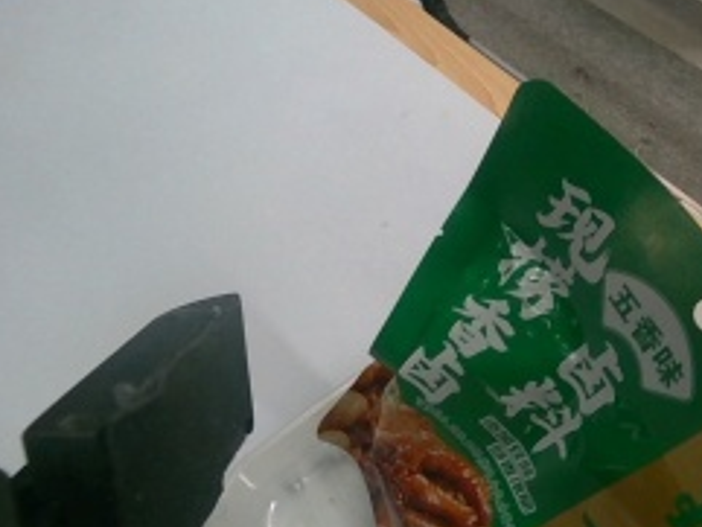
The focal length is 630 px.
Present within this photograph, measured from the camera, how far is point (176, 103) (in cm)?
47.1

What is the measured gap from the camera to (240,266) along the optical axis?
0.398m

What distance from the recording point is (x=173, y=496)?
77 millimetres

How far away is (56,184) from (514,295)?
33.8 centimetres

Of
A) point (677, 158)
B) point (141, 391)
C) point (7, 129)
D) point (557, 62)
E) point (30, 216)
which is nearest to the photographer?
point (141, 391)

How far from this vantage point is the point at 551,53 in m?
1.462

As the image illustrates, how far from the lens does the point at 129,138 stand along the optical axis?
0.453m

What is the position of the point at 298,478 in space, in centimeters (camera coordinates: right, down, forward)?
(-2.6, 11.0, 32.7)

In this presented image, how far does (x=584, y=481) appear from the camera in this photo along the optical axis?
0.594 ft

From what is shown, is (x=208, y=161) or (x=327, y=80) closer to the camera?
(x=208, y=161)

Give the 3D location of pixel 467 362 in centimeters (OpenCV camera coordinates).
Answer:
(4.0, 3.4, 21.0)

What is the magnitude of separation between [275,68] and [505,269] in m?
0.347

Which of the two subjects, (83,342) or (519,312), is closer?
(519,312)

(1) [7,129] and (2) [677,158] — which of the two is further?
(2) [677,158]

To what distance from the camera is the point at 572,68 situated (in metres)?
1.439

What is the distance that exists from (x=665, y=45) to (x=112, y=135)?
1471 millimetres

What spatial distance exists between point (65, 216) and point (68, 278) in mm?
45

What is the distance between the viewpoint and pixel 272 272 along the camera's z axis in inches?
15.60

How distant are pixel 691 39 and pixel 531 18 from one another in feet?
1.361

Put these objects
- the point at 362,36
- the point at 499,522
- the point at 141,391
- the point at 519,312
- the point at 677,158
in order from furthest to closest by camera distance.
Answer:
the point at 677,158 > the point at 362,36 > the point at 499,522 > the point at 519,312 > the point at 141,391

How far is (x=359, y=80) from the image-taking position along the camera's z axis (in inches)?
19.18

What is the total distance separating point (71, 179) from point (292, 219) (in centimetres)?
14.2

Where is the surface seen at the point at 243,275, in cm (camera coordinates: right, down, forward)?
(-6.2, 0.7, 39.5)
